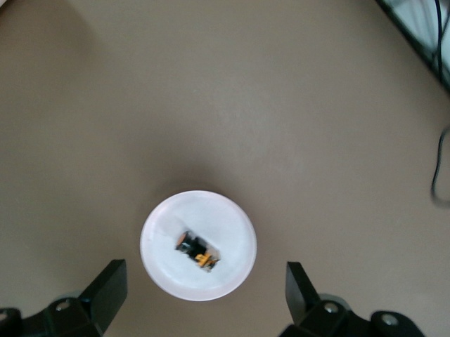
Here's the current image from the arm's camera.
How far must the jaws travel forward to reach the level of the pink plate @ (163, 262) in inches? -> 11.0 in.
State whether the orange switch @ (197, 250) appears left or right of the gripper. -> Left.
Sideways, where's the pink plate @ (163, 262) compared to the fingertips in inches? -> Left: 3.7 in.
how far forward must the claw go to be level with the orange switch @ (197, 250)
Measure in inches. -> 9.8 in.
